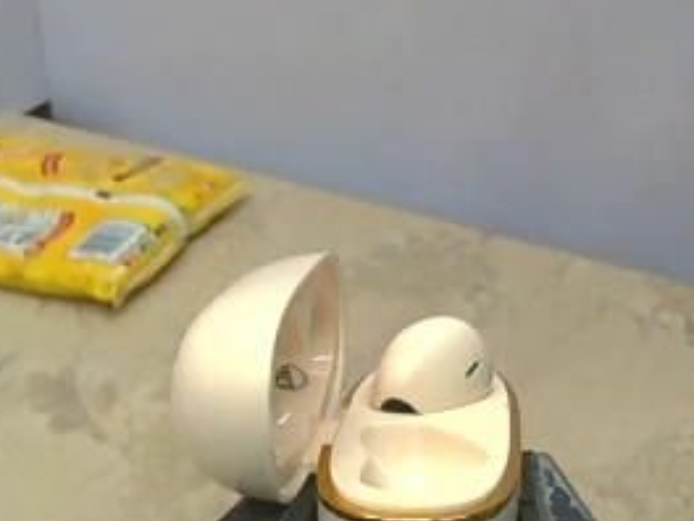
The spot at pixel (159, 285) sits 64.5 cm from the camera.
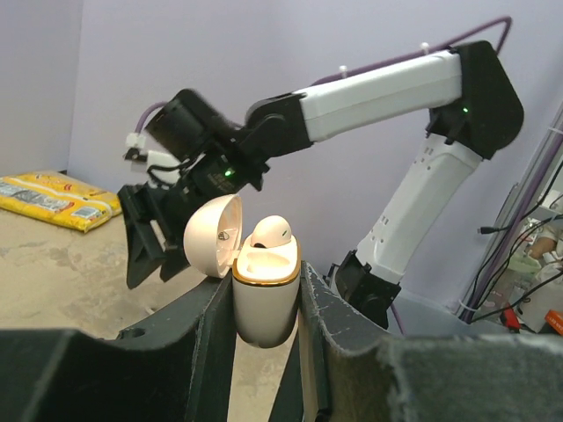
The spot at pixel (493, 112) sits 37.4 cm from the camera.
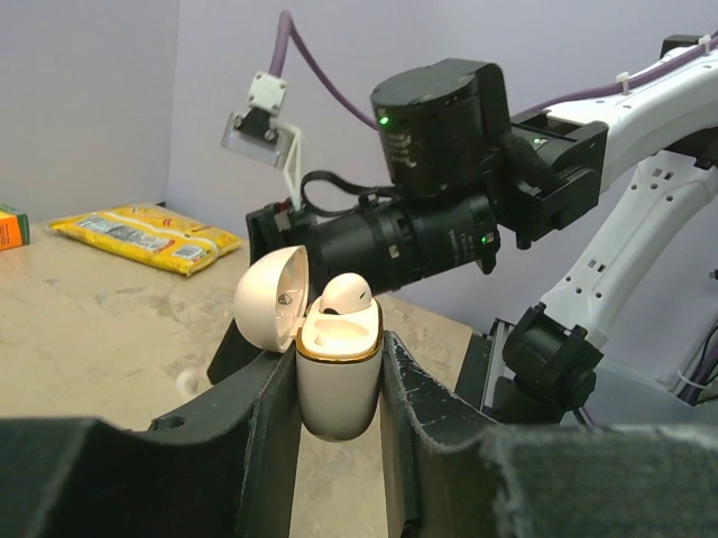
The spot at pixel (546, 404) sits 45.2 cm from the camera.
